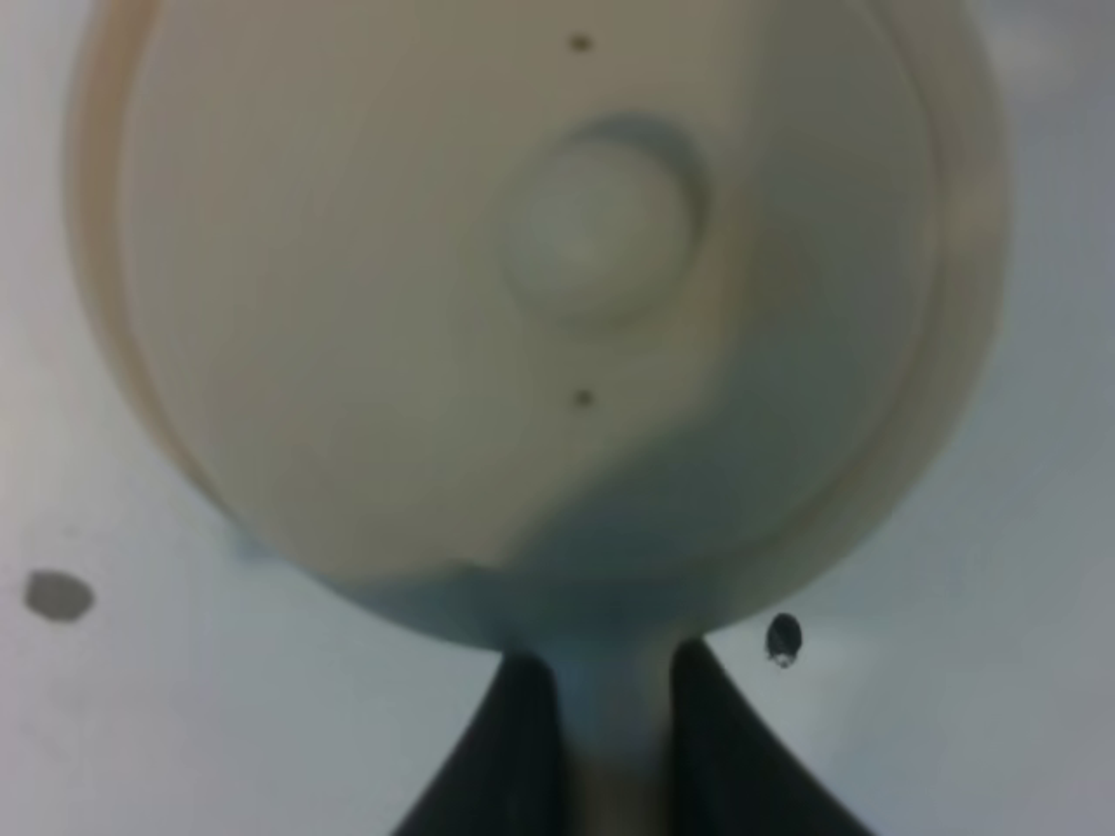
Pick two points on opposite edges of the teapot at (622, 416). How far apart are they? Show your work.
Actual size ≈ 13.0 cm
Opposite edges: (138, 416), (962, 416)
Size in the image = 962 − 138 = 824 px
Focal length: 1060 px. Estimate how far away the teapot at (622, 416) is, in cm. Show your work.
Distance from the camera = focal length × actual size / size in the image = 1060 × 13.0 / 824 = 16.7 cm
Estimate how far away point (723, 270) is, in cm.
15.8
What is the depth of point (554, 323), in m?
0.154
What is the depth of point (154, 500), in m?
0.157
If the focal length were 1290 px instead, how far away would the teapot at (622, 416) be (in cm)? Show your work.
Distance from the camera = focal length × actual size / size in the image = 1290 × 13.0 / 824 = 20.4 cm
